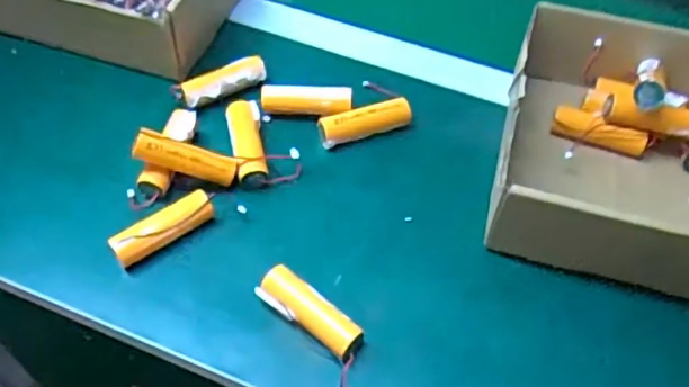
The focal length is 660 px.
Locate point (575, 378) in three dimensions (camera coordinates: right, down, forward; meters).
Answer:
(0.148, 0.118, 0.419)

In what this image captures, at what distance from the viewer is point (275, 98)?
0.52 m

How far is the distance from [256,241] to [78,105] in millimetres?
210

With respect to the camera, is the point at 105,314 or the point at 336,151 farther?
the point at 336,151

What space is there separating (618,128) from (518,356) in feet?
0.65

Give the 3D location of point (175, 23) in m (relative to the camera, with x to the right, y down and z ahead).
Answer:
(-0.130, -0.131, 0.505)

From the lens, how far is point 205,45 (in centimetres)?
56.9

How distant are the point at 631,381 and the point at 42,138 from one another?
18.53 inches

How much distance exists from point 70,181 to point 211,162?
0.12 m

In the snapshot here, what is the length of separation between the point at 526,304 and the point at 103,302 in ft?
0.92

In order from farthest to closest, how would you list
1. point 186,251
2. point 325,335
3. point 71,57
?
point 71,57
point 186,251
point 325,335

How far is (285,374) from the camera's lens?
0.41 m

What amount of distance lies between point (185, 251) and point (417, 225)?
164mm

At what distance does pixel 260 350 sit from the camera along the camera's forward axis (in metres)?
0.42

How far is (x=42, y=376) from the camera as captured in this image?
1.13m

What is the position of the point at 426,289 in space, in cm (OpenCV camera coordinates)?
(5.5, 6.5, 44.5)

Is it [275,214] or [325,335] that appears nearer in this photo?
[325,335]

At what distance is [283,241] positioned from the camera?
18.32 inches

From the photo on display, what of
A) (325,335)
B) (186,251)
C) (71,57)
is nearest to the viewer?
(325,335)

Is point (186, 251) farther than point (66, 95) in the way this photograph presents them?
No

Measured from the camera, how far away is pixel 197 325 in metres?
0.42

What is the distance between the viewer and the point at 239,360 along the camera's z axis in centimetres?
41.2

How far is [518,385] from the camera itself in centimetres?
41.2
